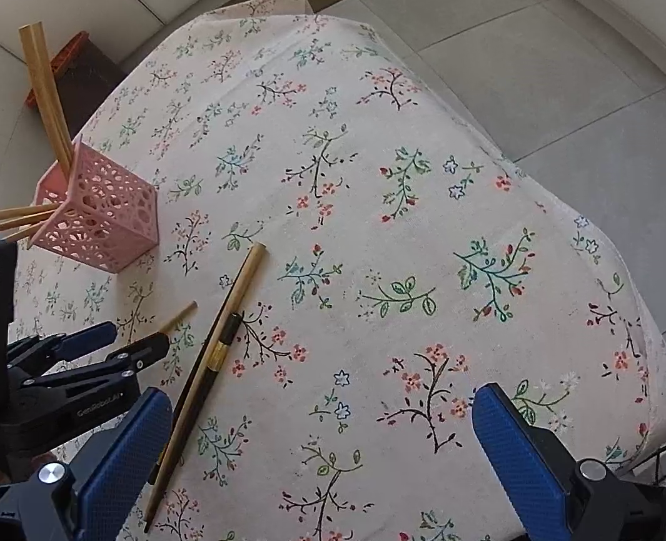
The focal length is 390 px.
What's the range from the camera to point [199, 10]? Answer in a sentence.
Point [199, 10] is at a depth of 38.3 inches.
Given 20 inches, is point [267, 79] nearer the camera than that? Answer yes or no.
yes
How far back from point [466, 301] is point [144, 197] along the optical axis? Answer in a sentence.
Compared with point [466, 301], point [144, 197] is farther from the lens by 4.9 inches.
